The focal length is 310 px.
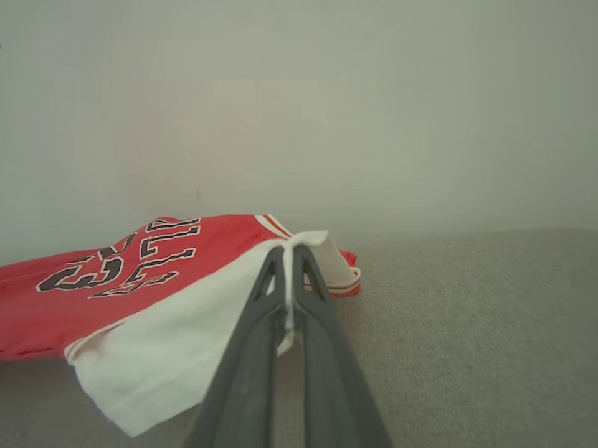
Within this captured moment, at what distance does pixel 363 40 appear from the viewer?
0.353m

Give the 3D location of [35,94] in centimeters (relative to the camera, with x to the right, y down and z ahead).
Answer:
(-35.6, -17.6, 41.6)

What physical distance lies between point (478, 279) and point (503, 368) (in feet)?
0.282

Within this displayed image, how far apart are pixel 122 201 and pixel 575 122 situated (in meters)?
0.644

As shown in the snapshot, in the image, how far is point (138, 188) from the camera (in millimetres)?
480

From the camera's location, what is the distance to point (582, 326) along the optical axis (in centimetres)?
19.8

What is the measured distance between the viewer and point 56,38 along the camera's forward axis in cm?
37.8

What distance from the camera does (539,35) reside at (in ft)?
1.087

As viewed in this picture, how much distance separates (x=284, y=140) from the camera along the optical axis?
42.0 centimetres

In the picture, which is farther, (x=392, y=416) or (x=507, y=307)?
(x=507, y=307)

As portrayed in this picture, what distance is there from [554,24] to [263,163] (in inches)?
14.42

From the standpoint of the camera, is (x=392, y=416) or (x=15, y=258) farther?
(x=15, y=258)

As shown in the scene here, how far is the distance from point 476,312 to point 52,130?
568 millimetres

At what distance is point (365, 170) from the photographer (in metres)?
0.431

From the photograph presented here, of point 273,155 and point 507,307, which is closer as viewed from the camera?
point 507,307

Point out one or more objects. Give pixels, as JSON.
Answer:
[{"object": "white fabric", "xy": [164, 354]}]

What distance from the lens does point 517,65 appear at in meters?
0.348

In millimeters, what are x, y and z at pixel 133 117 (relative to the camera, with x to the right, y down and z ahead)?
(-222, -143, 421)
